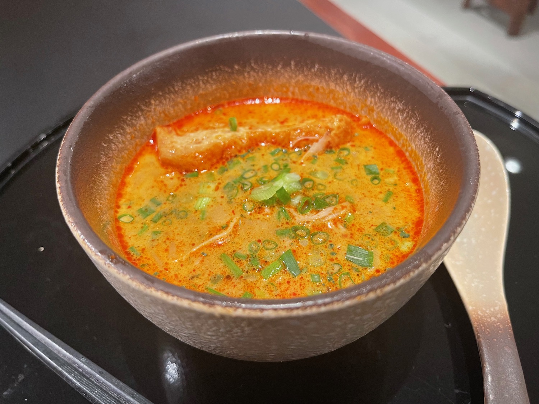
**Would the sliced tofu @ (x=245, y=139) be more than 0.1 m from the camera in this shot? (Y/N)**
Y.

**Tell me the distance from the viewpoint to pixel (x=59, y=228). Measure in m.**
The depth of pixel (x=59, y=228) is 0.214 m.

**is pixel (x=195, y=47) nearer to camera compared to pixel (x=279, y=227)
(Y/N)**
N.

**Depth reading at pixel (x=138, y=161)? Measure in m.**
In camera coordinates, pixel (x=138, y=161) has a depth of 0.212 m.

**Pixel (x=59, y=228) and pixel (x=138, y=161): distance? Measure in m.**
Measured point to point, pixel (x=59, y=228) and pixel (x=138, y=161) are 0.041 m apart.

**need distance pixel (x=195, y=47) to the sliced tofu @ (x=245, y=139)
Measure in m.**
As the crow flies, pixel (x=195, y=47) to the sliced tofu @ (x=245, y=139) is 0.042 m.

